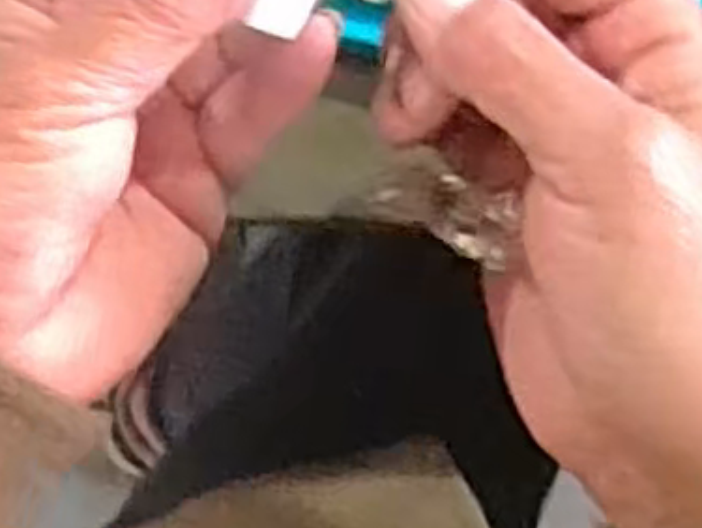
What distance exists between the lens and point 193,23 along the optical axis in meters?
0.241

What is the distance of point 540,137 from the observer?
0.795 ft

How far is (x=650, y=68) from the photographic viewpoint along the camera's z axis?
0.846 ft

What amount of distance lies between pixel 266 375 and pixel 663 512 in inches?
11.37

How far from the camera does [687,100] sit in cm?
25.3

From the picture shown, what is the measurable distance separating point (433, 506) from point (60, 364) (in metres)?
0.220

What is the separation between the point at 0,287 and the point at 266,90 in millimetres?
71

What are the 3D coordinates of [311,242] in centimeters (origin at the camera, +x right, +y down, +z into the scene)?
(-1.7, -0.9, 53.4)

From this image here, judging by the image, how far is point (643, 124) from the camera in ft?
0.769

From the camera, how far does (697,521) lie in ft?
0.832

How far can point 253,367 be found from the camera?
0.531m

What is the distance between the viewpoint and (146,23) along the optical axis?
0.779ft

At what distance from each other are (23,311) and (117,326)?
0.028m

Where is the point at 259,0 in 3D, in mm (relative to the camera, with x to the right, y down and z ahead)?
(-18, -52, 244)

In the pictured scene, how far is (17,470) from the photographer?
0.821ft

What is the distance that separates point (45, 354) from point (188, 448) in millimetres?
284

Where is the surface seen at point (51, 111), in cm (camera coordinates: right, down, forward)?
(-5.7, -2.9, 23.2)
